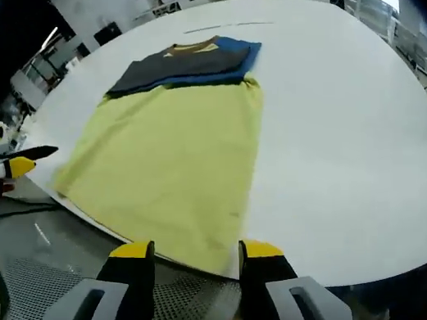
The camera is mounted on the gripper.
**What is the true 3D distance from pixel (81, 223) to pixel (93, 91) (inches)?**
Roughly 16.5 inches.

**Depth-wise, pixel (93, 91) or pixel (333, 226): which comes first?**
Pixel (333, 226).

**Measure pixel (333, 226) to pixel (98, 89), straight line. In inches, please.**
Roughly 23.6 inches.

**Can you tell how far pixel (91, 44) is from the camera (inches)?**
Roughly 80.7 inches.

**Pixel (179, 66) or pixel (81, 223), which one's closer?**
Pixel (81, 223).

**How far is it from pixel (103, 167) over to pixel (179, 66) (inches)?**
Roughly 9.2 inches.

